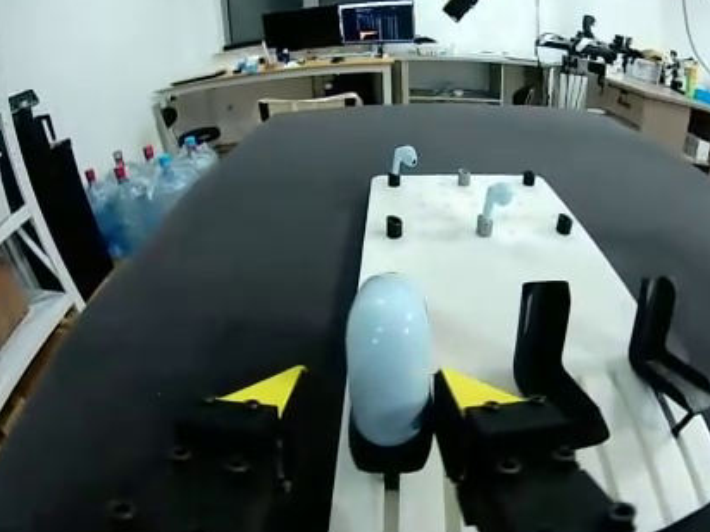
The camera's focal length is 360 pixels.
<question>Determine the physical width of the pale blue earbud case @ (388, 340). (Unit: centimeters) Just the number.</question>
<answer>2.4</answer>
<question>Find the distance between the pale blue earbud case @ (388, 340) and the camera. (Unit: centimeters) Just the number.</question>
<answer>9.1</answer>
